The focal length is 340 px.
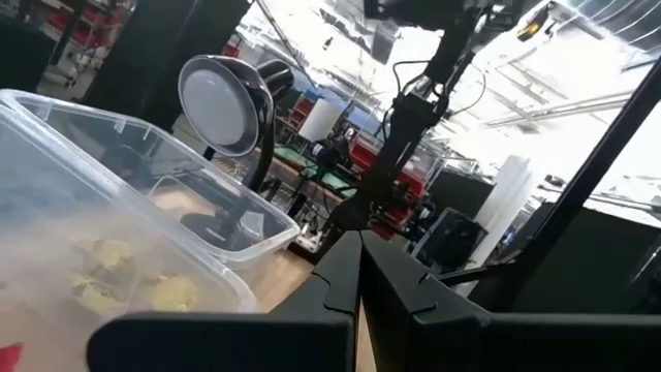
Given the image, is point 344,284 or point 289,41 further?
point 289,41

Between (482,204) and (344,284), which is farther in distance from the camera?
(482,204)

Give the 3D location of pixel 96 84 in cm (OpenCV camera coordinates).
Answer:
(-193.7, -85.8, 271.5)

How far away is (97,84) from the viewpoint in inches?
106.79

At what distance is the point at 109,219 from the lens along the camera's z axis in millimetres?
246

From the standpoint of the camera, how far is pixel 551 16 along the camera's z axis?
10.299 feet

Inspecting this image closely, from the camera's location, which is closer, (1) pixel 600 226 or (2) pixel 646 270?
(2) pixel 646 270

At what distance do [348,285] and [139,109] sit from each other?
10.129ft

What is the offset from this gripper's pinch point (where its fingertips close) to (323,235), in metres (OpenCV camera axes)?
(-0.032, 0.096, 0.729)

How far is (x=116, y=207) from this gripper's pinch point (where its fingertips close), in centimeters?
21.1

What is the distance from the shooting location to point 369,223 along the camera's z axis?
717mm

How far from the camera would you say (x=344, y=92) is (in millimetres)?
5440

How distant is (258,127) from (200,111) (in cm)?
7.5

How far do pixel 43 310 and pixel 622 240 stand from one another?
316.7 cm

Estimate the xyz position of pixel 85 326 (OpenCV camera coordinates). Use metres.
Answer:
(-0.213, 0.118, 0.285)

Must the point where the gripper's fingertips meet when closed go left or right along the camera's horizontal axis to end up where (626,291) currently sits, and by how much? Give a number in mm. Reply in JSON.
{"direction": "right", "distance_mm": 1925}

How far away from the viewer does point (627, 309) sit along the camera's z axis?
211.0 cm

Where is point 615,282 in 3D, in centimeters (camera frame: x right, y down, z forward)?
(193.8, 64.3, 226.9)

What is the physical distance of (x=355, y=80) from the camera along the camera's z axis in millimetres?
5403

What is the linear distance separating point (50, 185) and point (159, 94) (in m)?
2.857

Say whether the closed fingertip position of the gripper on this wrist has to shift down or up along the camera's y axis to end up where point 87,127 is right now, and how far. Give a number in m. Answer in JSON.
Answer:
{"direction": "up", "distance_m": 0.084}

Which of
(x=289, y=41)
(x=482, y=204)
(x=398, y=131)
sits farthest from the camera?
(x=289, y=41)

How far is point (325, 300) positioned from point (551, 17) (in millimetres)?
4071

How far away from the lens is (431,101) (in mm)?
627

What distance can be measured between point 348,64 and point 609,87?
11.195 feet

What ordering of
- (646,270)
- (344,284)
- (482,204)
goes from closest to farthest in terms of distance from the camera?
(344,284) < (646,270) < (482,204)

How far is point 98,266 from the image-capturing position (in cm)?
26.5
